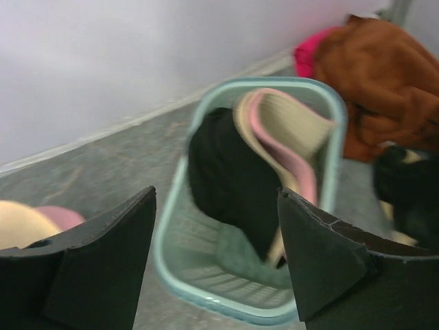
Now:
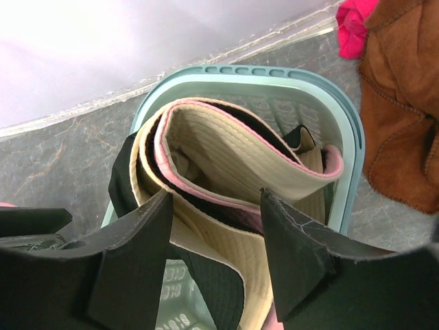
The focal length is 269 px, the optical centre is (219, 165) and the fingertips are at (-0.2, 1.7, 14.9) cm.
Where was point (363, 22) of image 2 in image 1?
[311, 56]
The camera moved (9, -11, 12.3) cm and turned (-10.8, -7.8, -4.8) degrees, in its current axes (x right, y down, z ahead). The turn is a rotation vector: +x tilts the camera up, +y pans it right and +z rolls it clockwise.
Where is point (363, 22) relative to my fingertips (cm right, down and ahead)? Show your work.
Match in image 1: (311, 56)
Lens distortion: small
With the camera's turn undone = (311, 56) rotated by (10.8, 7.8, 4.8) degrees = (380, -7)
Parallax in y = -7 − 22 = -29 px
Pixels from centre = -7 − 165 = -172 px
Depth = (focal length × move down − pixels from centre × move ahead) / parallax = (269 × (-11) − (-172) × 12.3) / (-29) = (-2959 − (-2115.6)) / (-29) = -843.4 / (-29) = 29.1 cm
Right of the camera ≈ 15.9 cm
Down from the camera ≈ -15.8 cm
Offset = (right, down, depth) − fingertips = (15.9, -15.8, 29.1) − (-0.2, 1.7, 14.9) = (16.1, -17.5, 14.2) cm
Between the fingers? no
